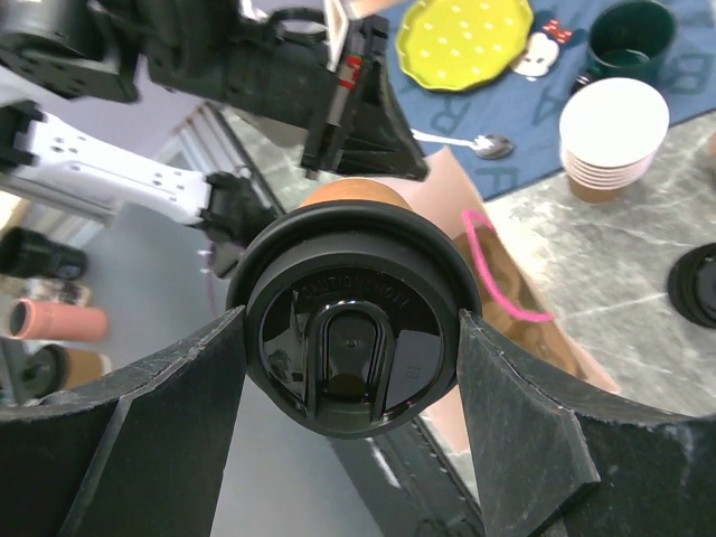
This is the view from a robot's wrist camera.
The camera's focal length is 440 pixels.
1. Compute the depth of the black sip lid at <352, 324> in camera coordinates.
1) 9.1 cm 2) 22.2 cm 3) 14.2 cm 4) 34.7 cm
3
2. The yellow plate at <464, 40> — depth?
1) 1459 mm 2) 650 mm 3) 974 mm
2
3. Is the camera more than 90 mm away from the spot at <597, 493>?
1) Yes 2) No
2
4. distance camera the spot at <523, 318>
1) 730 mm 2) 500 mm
2
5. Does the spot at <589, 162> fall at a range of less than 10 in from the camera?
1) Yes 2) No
2
